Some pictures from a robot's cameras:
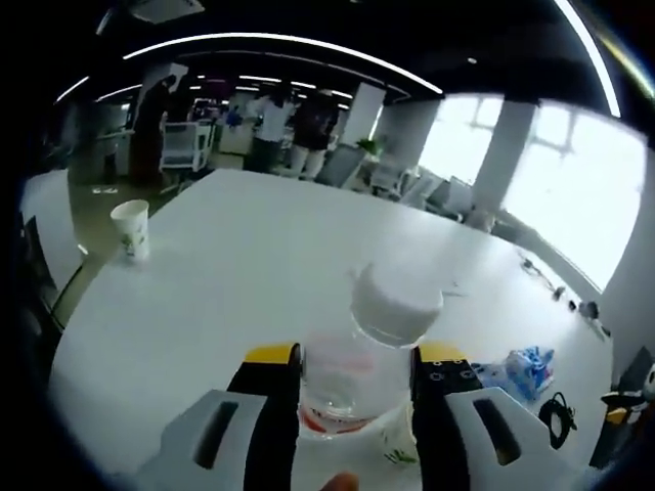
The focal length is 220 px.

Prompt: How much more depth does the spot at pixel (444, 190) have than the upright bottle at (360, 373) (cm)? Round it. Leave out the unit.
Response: 209

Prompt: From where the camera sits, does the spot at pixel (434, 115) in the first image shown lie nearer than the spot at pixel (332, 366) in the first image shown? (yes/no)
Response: no

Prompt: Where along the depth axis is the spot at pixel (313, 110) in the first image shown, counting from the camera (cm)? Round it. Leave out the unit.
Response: 201

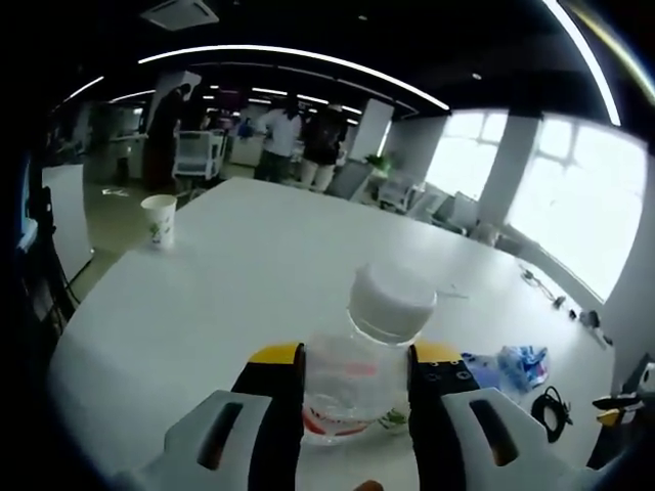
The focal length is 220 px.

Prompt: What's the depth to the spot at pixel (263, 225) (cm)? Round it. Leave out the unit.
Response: 48

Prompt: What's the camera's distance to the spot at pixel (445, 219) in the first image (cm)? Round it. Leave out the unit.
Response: 104

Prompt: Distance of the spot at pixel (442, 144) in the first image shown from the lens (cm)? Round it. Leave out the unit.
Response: 342

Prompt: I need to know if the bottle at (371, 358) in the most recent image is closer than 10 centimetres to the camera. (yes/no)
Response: yes

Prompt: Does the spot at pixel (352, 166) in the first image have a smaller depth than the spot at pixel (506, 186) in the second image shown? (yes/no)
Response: yes

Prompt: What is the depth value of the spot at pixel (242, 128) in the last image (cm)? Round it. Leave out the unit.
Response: 383

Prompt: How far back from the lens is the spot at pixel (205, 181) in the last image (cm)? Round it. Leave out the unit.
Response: 196

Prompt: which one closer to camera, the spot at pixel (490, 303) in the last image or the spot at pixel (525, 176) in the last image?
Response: spot at pixel (490, 303) in the last image

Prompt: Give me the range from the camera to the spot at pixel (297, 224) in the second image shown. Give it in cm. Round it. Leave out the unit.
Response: 54

